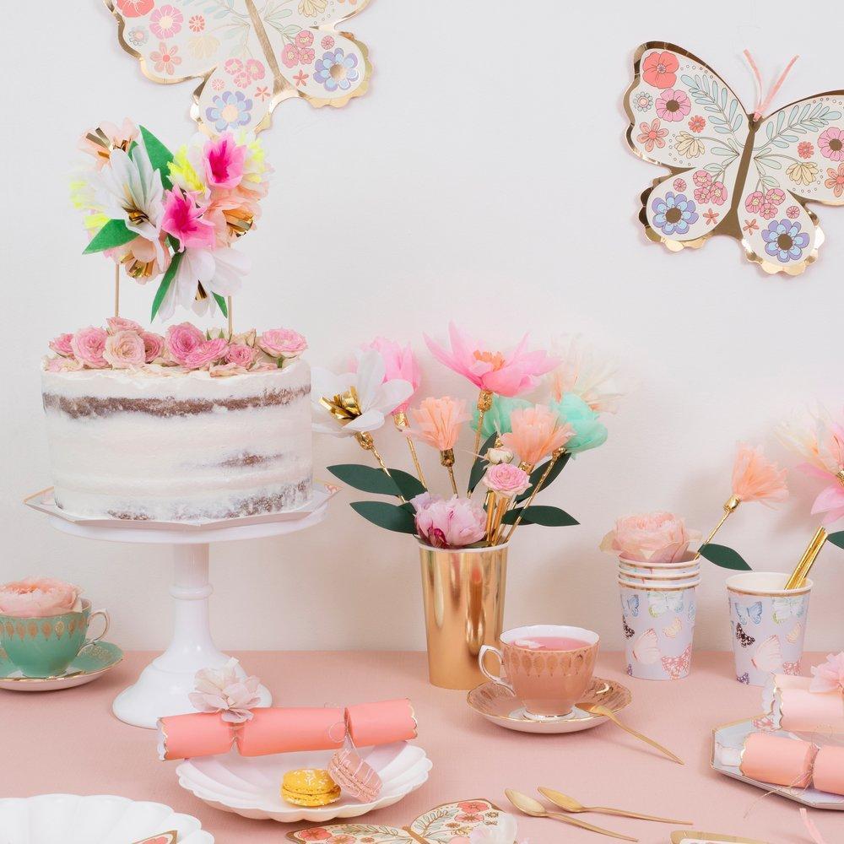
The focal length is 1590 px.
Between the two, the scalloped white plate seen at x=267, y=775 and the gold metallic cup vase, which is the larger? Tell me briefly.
It's the scalloped white plate.
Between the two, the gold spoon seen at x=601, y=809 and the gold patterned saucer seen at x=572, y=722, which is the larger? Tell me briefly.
It's the gold patterned saucer.
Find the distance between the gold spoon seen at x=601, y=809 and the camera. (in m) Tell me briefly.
Approximately 1.25 m.
